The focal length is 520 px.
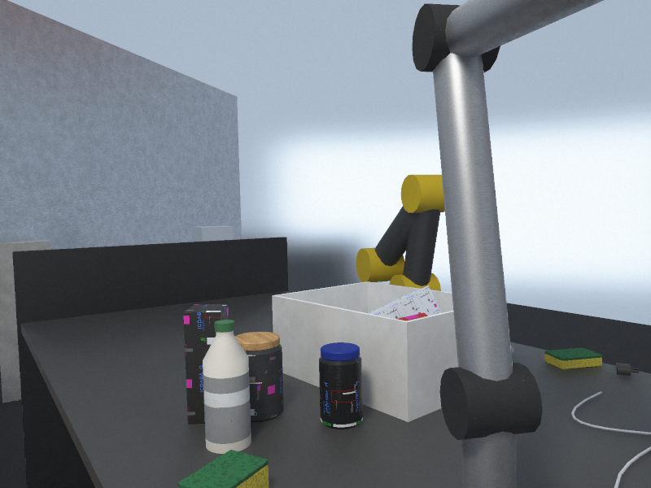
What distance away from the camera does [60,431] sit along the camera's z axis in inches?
72.17

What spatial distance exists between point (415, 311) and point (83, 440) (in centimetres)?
63.8

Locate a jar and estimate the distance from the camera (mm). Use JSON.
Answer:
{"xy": [340, 385], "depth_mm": 836}

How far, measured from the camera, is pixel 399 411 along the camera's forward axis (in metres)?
0.88

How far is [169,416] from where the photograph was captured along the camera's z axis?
3.015 feet

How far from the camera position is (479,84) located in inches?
22.07

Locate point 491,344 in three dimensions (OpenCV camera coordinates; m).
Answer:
(0.167, 0.101, 0.520)

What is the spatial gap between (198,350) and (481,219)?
0.55 metres

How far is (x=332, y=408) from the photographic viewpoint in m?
0.84

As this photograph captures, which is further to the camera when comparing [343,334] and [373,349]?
[343,334]

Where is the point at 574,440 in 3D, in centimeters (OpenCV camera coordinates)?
(37.9, 30.0, 78.9)

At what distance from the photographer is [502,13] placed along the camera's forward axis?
44.8 cm

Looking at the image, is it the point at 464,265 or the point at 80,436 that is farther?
the point at 80,436

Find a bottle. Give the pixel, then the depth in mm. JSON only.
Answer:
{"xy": [226, 392], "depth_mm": 765}

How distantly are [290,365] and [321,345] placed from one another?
0.12 m

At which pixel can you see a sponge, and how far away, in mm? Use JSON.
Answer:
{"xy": [573, 358], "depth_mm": 1130}

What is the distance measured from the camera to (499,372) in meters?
0.52

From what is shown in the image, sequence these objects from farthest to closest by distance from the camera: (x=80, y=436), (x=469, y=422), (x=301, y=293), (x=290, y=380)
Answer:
(x=301, y=293) → (x=290, y=380) → (x=80, y=436) → (x=469, y=422)

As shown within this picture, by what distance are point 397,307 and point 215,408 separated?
1.386 feet

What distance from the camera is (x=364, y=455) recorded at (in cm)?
75.7
